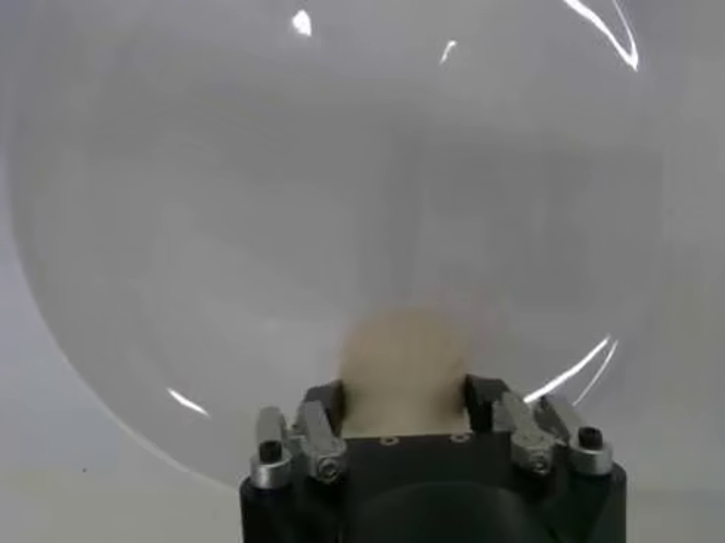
Depth reading at the plate located at (276,223)? Measure in centimeters.
Answer:
24.4 cm.
camera to the spot at pixel (102,433) distance pls
Measure in centimeters.
Answer:
23.6 cm.
Work out how far the spot at pixel (535,320) is from the camera's viewpoint. Measure in centimeters.
Answer:
25.6 cm.
